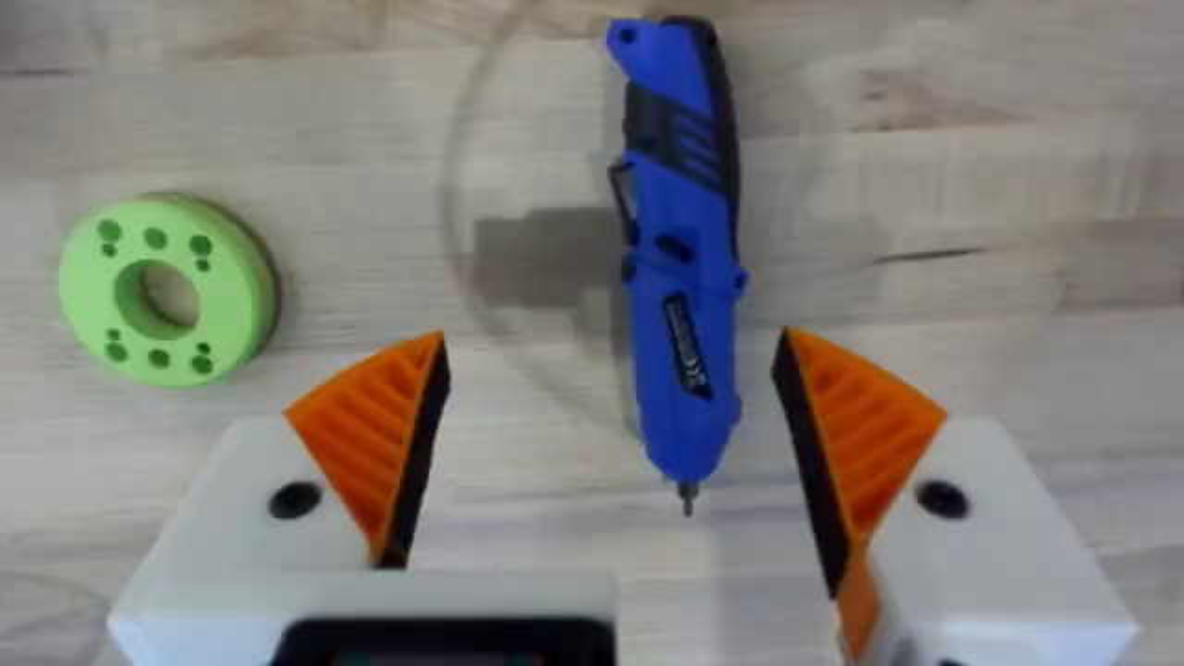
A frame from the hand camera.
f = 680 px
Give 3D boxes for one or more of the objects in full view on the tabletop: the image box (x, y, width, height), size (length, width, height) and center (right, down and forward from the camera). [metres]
blue electric screwdriver: [607, 17, 140, 499], [0.207, 0.051, 0.045], [0.039, -0.027, 0.302] m
green plastic ring: [59, 194, 219, 193], [0.091, 0.084, 0.022], [-0.191, -0.020, 0.314] m

